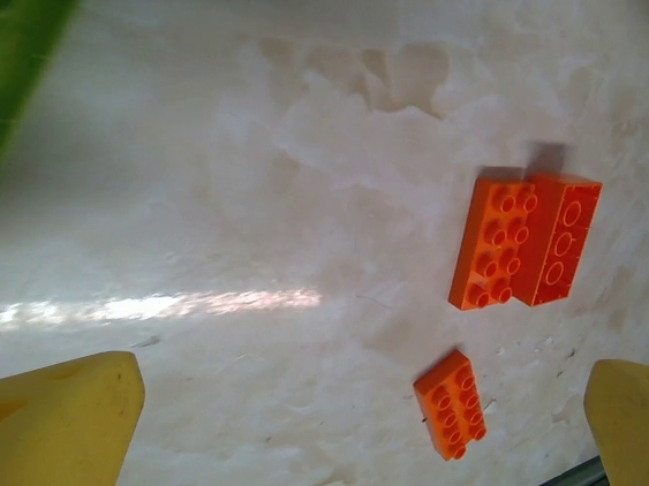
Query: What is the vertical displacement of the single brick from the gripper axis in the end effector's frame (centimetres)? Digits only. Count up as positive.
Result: -12.2
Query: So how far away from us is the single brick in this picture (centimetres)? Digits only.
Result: 23.7
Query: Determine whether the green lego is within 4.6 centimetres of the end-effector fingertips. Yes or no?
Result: no
